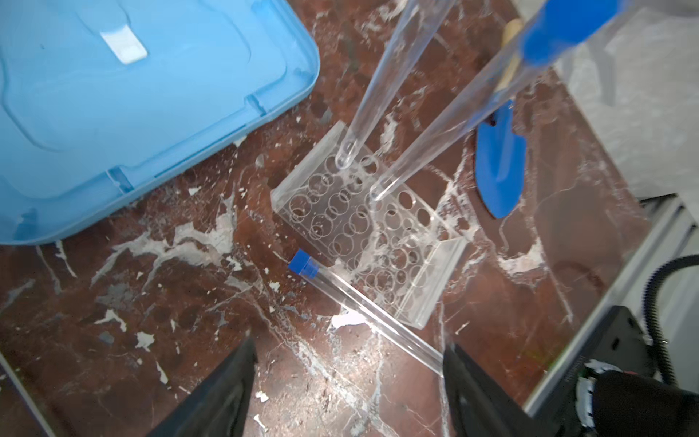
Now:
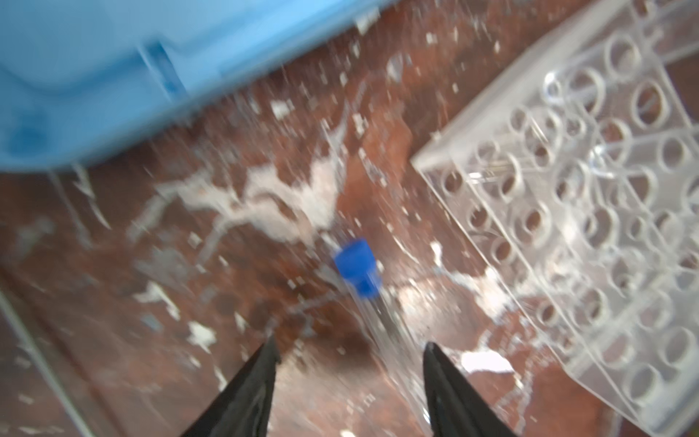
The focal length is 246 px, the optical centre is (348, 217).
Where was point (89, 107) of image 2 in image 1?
[70, 205]
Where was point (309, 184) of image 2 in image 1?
[215, 228]
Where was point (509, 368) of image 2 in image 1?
[363, 321]
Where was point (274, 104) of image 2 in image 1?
[189, 188]
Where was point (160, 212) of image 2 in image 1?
[114, 260]
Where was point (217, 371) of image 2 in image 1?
[158, 365]
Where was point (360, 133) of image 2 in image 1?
[244, 196]
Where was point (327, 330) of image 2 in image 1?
[236, 319]
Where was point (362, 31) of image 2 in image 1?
[237, 145]
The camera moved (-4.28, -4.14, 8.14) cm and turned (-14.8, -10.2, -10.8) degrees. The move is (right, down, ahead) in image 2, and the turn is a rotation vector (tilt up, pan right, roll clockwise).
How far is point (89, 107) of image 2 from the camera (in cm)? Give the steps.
Match in image 1: (70, 205)
Lens distortion: small
Without the rotation = (70, 205) rotated by (14.8, 10.2, 10.8) degrees = (151, 102)
Parallax in x = 151 - 89 = 62 px
Pixels from centre = 151 - 348 = -197 px
Depth = (focal length * move right - pixels from centre * move ahead) / parallax = (246 * (-4.28) - (-197) * 8.14) / 62 = (-1052.88 - (-1603.58)) / 62 = 550.7 / 62 = 8.9 cm
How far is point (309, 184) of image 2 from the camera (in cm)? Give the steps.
Match in image 1: (215, 228)
Lens distortion: small
Without the rotation = (215, 228) rotated by (14.8, 10.2, 10.8) degrees = (270, 145)
Parallax in x = 270 - 309 = -39 px
Pixels from centre = 270 - 348 = -78 px
Depth = (focal length * move right - pixels from centre * move ahead) / parallax = (246 * (-4.28) - (-78) * 8.14) / (-39) = (-1052.88 - (-634.92)) / (-39) = -417.96 / (-39) = 10.7 cm
